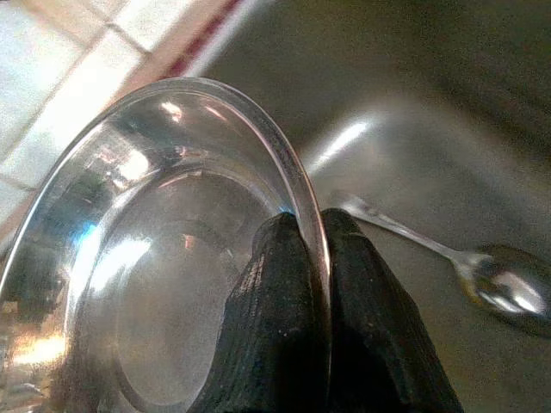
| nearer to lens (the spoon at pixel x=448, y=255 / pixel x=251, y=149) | Pixel x=251, y=149 |
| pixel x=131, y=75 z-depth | 31.1 centimeters |
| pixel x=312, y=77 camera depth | 26.6 centimeters |
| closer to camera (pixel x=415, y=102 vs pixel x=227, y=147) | Pixel x=227, y=147 |
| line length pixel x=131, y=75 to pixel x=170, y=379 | 27.1 centimeters |
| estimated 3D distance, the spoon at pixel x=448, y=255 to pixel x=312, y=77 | 16.3 centimeters |
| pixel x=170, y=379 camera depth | 13.4 centimeters |
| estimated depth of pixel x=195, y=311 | 13.5 centimeters |
